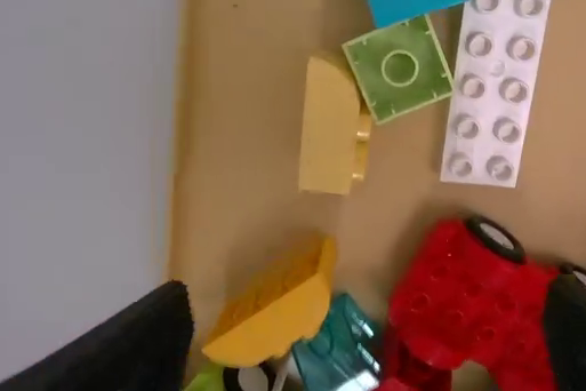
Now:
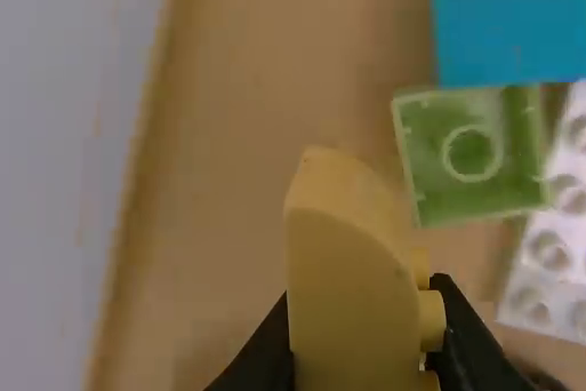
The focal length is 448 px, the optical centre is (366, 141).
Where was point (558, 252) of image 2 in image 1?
[472, 125]
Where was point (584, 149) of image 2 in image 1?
[475, 54]
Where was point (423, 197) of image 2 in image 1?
[375, 103]
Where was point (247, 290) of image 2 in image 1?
[269, 194]
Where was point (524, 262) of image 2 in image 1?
[451, 136]
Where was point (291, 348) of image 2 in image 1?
on the gripper
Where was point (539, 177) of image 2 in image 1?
[446, 74]
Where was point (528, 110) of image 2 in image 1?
[430, 33]
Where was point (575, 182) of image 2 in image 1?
[473, 77]
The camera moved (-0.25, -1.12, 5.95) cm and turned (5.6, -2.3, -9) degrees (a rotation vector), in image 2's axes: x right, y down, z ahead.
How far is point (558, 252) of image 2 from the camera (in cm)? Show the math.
Match in image 1: (472, 125)
Lens distortion: small
With the camera's turn undone = (472, 125) rotated by (-5.6, 2.3, 9) degrees = (489, 187)
Parallax in x = 489 - 558 = -69 px
Pixels from centre = 489 - 366 = 123 px
Depth = (focal length × move right - pixels from centre × move ahead) / parallax = (448 × (-0.25) - 123 × 5.95) / (-69) = (-112 - 731.85) / (-69) = -843.85 / (-69) = 12.2 cm
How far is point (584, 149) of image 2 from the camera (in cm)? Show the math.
Match in image 1: (475, 54)
Lens distortion: small
With the camera's turn undone = (475, 54) rotated by (-5.6, 2.3, 9) degrees = (502, 117)
Parallax in x = 502 - 584 = -82 px
Pixels from centre = 502 - 366 = 136 px
Depth = (focal length × move right - pixels from centre × move ahead) / parallax = (448 × (-0.25) - 136 × 5.95) / (-82) = (-112 - 809.2) / (-82) = -921.2 / (-82) = 11.2 cm
